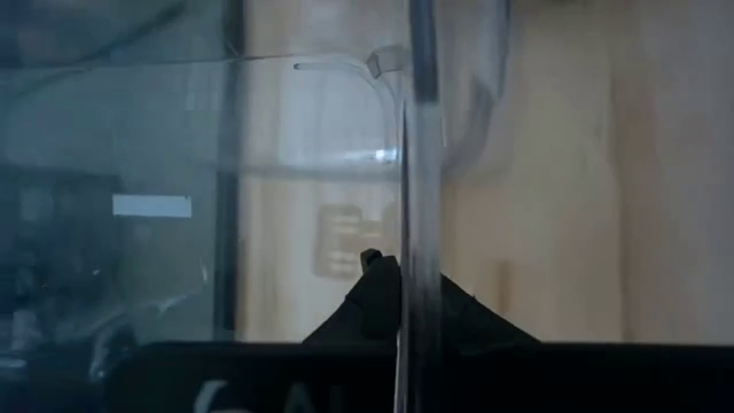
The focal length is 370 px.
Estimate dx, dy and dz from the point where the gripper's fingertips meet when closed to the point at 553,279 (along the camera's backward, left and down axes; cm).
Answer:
(-16.1, -12.4, 3.1)

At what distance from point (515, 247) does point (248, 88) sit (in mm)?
267

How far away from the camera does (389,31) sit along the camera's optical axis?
31.5cm

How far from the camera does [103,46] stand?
341 mm

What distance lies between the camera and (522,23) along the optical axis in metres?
0.290

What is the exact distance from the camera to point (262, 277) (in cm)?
32.1

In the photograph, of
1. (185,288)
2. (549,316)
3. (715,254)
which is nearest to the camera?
(715,254)

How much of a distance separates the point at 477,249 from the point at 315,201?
0.461 ft

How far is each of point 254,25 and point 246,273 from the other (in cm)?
22.4

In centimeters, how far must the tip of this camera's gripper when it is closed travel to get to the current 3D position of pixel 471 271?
20.8

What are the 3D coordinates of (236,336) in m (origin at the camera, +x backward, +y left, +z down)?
(-0.316, 0.114, 0.108)

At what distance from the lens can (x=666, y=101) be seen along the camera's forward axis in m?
0.242

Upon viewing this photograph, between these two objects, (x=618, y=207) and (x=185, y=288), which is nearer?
(x=618, y=207)

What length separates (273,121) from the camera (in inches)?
12.98

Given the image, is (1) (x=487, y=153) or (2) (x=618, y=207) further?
(1) (x=487, y=153)

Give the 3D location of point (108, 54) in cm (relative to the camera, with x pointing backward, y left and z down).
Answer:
(-34.2, 24.4, -14.5)

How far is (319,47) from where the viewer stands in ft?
1.078

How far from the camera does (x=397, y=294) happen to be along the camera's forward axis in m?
0.079

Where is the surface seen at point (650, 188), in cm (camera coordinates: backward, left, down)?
(-24.4, -18.6, -1.4)

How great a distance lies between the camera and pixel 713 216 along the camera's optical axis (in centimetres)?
22.7

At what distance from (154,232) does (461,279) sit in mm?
270

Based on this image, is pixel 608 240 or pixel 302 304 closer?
pixel 608 240

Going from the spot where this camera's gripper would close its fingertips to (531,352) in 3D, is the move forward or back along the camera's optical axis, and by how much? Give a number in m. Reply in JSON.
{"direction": "back", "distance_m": 0.069}

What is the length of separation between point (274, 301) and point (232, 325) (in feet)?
0.138

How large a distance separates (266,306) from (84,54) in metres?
0.289

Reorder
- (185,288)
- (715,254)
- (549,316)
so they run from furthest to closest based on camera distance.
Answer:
(185,288) → (549,316) → (715,254)

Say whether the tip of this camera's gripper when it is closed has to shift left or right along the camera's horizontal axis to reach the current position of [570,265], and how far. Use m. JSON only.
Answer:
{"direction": "right", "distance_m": 0.134}
